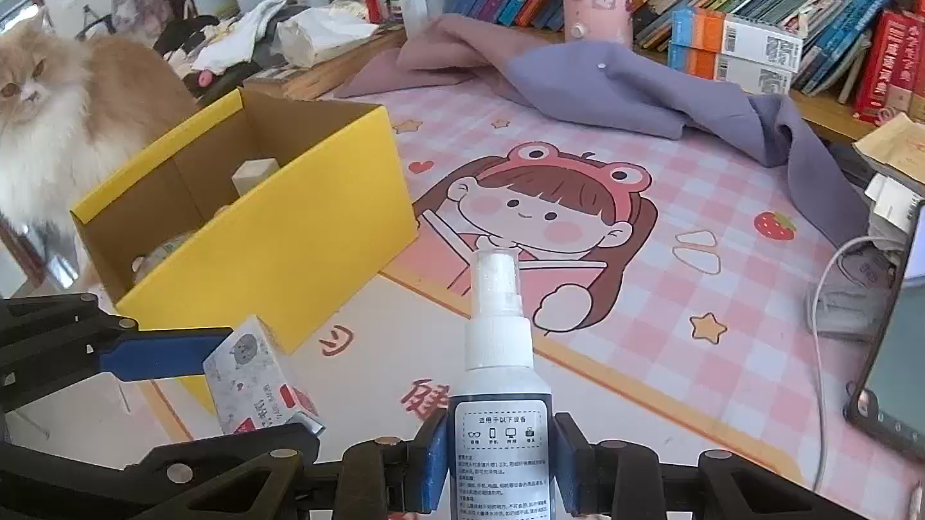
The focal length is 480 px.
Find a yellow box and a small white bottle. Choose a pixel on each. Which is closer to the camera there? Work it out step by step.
Yellow box: at (290, 248), depth ≈ 28.3 cm
Small white bottle: at (501, 407), depth ≈ 12.8 cm
Depths: 12.8 < 28.3
Closer: small white bottle
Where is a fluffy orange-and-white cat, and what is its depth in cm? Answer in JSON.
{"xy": [130, 97], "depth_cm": 38.2}
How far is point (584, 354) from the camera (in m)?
0.293
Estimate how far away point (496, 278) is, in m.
0.145
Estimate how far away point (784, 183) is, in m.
0.391
